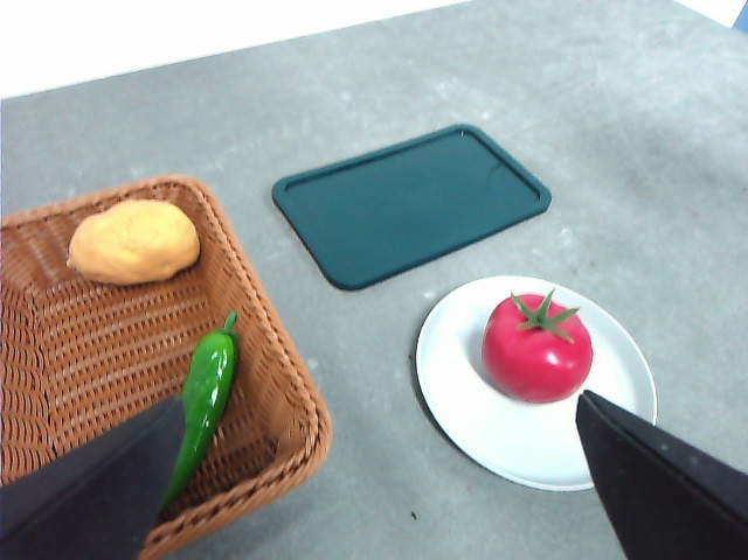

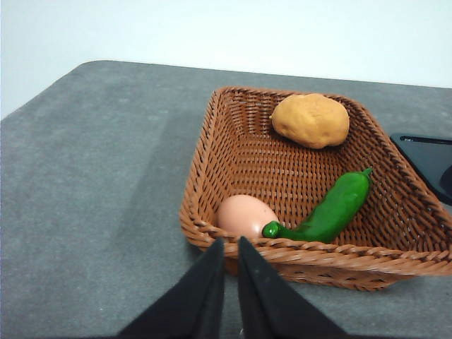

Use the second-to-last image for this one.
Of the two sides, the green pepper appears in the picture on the left.
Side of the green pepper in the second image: right.
